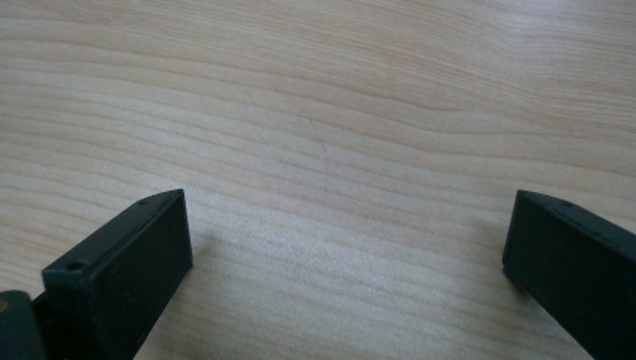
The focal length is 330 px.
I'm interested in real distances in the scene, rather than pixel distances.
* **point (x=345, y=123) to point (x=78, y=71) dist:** 0.113 metres
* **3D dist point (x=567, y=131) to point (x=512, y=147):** 0.024 metres
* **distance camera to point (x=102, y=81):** 0.132 metres
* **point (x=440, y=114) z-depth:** 0.124 metres
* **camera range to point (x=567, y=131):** 0.121 metres
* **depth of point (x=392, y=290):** 0.098 metres
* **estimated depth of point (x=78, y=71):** 0.134 metres
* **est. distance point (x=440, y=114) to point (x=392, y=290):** 0.068 metres
